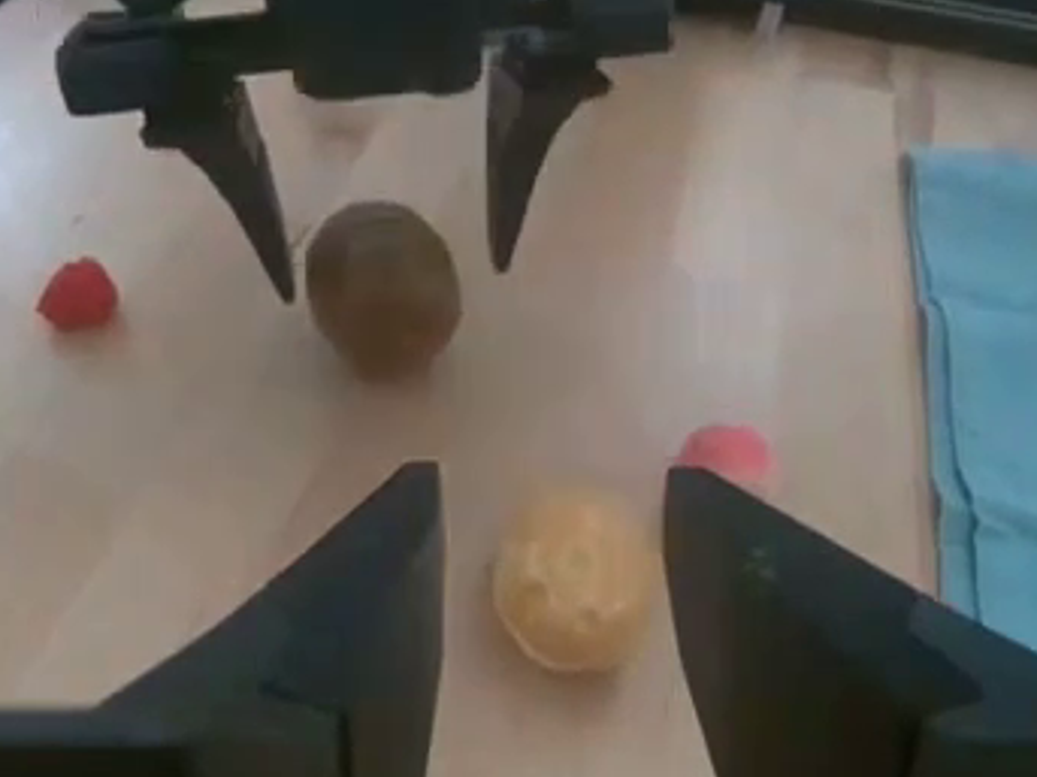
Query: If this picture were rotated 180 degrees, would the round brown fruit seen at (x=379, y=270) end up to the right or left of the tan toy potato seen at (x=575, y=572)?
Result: Right.
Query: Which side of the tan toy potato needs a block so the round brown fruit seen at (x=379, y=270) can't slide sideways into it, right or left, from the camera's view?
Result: Left.
